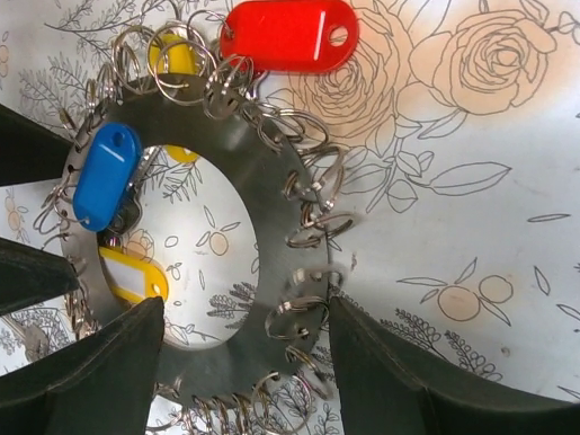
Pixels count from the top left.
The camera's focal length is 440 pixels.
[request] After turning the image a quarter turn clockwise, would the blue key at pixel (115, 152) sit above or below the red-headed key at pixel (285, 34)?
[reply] above
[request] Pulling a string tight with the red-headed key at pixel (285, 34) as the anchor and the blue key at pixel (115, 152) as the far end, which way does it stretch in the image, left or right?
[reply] left
